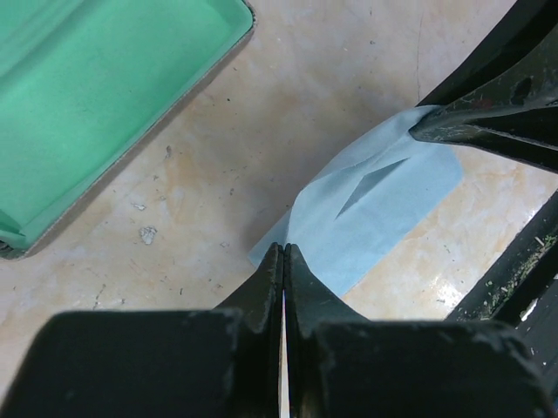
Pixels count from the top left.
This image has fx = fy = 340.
what is distance of the point at column 173, row 111 to the camera
Answer: 172 millimetres.
Estimate depth: the point at column 160, row 124.
Answer: 170 millimetres.
Is it the point at column 453, row 207 or the point at column 282, row 24 that's farther from the camera?
Answer: The point at column 453, row 207.
